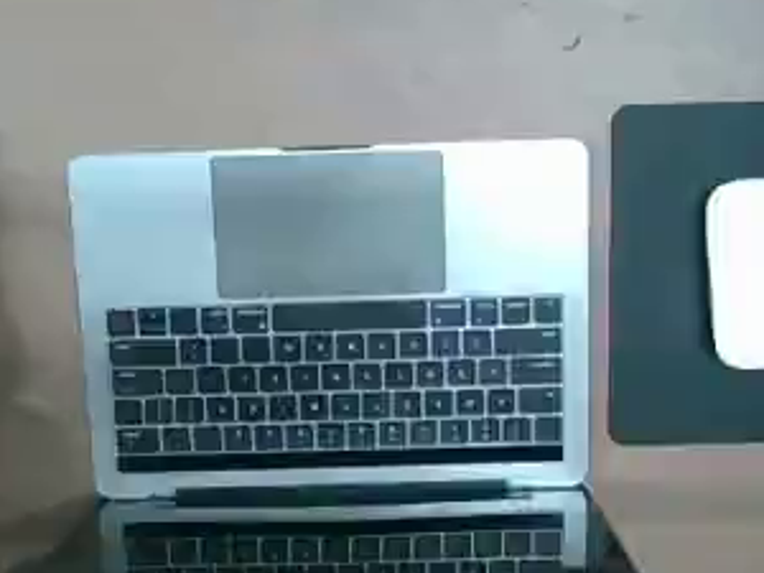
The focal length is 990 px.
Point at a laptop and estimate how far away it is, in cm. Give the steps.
Pixel: (337, 337)
Endpoints: (90, 409), (589, 392)
Size in the image = √((589 − 90)² + (409 − 392)²) = 499 px
Physical size ≈ 30.8 cm
Depth = focal length × physical size / size in the image = 990 × 30.8 / 499 = 61.1 cm
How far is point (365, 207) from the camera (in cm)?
58.4
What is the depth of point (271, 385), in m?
0.604
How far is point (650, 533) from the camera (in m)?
0.623
